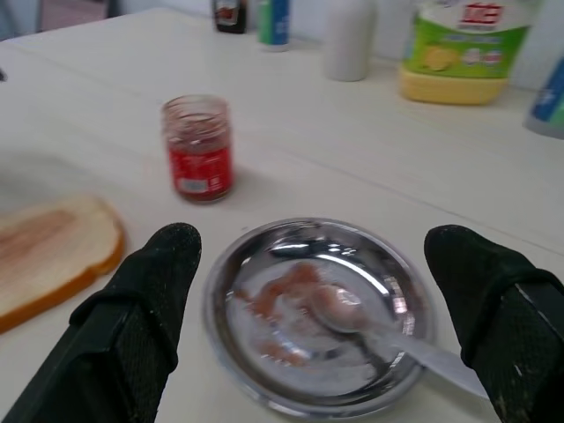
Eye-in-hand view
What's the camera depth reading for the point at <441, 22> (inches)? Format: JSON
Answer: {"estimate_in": 17.8}
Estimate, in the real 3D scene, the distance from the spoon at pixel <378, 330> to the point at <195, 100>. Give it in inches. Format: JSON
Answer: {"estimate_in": 9.2}
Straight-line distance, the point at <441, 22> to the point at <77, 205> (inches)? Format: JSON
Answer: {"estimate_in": 19.1}
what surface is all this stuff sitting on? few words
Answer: A white tabletop
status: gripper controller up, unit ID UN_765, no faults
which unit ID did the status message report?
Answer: The reported unit ID is UN_765.
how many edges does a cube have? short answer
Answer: 12 edges
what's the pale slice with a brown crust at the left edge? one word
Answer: Bread
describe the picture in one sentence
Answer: Two black gripper fingers frame a round metal dish holding a spoon and smears of reddish food, with a slice of bread, a red-labelled glass jar and several bottles around it.
